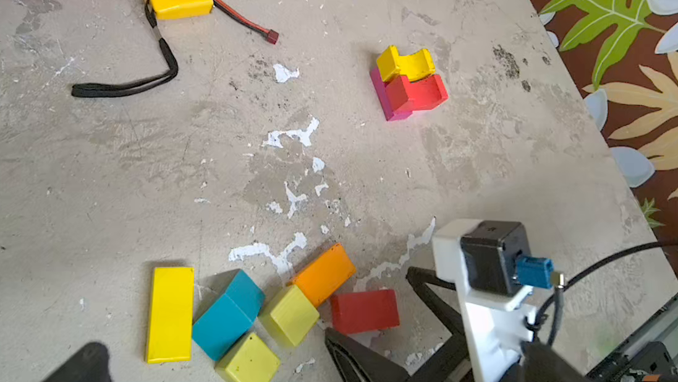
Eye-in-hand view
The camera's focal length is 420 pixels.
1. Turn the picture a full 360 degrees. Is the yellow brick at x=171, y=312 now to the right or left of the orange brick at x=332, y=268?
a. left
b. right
a. left
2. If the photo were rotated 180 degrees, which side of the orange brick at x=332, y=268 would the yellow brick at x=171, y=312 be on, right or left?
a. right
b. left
a. right
